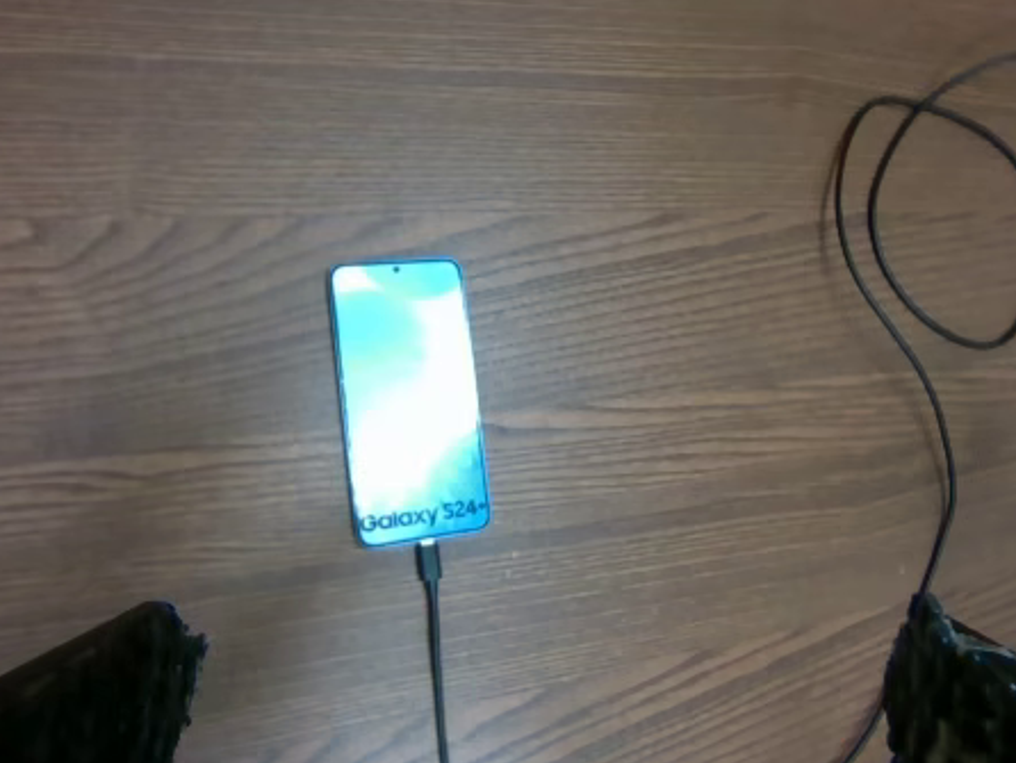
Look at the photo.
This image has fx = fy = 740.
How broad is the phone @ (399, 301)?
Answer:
Around 0.074 meters, I'd say.
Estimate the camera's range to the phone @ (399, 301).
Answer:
About 0.416 meters.
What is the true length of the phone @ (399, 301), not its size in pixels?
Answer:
Roughly 0.155 meters.
